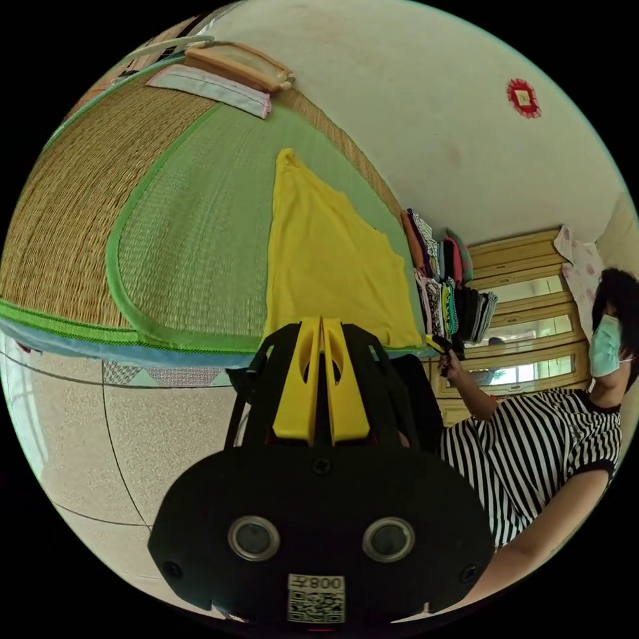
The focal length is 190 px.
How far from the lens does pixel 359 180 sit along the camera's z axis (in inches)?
40.36

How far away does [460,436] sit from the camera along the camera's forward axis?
22.17 inches

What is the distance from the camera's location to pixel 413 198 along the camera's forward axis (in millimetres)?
1731

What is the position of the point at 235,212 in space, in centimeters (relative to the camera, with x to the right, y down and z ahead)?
(-21.3, -27.9, 39.2)

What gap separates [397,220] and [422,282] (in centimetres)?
65.7

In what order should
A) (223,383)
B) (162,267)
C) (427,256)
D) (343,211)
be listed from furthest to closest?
(427,256) → (223,383) → (343,211) → (162,267)

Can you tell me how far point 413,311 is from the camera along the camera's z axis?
138.9 centimetres

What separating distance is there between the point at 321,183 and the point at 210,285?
635 millimetres

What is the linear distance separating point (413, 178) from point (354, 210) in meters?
1.38

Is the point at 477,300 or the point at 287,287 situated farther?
the point at 477,300

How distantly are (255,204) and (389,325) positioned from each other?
738 mm

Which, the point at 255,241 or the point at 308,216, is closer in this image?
the point at 255,241

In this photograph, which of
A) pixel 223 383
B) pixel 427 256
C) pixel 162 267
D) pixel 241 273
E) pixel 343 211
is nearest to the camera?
pixel 162 267

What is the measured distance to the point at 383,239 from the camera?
105.0 centimetres

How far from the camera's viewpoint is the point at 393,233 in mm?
1331

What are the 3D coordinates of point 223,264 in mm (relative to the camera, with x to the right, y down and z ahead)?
(-210, -129, 360)

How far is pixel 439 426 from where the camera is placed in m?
0.78

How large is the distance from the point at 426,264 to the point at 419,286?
23.6 cm

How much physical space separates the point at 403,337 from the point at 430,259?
3.687 ft

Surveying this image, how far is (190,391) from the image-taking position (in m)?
1.03

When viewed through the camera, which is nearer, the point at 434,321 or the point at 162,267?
the point at 162,267

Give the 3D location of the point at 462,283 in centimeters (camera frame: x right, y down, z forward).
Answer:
(192.1, -56.6, 210.6)

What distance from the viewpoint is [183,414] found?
0.95 m
